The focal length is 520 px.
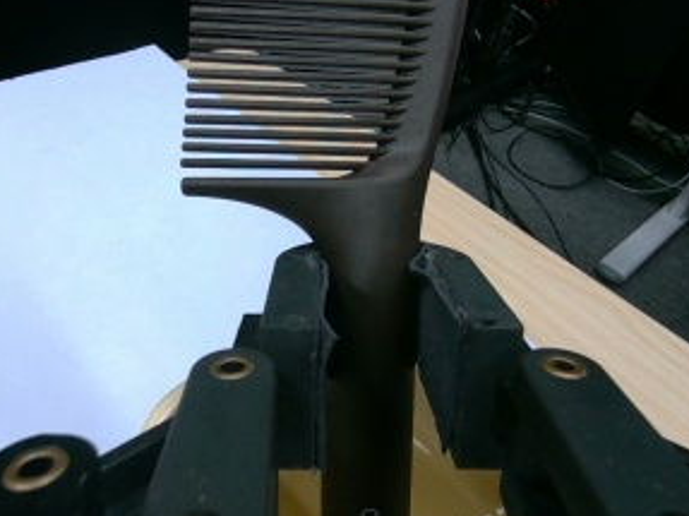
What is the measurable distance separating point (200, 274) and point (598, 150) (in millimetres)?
1564

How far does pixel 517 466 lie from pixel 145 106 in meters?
0.383

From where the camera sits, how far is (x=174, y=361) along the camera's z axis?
0.799 feet

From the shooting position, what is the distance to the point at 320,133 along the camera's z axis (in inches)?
3.78

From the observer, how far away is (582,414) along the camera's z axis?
0.062m

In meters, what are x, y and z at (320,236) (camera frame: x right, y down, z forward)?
(-0.004, -0.004, 0.096)

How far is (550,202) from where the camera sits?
1.447 m

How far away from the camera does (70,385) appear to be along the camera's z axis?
228 millimetres

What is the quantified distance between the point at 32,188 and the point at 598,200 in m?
1.477

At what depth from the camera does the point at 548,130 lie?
1692mm

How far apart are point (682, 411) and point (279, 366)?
29.3cm

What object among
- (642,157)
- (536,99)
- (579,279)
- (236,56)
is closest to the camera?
(236,56)

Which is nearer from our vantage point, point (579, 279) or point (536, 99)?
point (579, 279)

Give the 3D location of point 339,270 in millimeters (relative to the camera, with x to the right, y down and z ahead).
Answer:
(-1, 2, 96)

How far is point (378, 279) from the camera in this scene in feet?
0.314

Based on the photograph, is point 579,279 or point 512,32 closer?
point 579,279

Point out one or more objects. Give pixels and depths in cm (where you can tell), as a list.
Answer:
- comb (363,138): 9.6 cm
- cup (442,505)

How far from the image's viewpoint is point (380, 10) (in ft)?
0.311
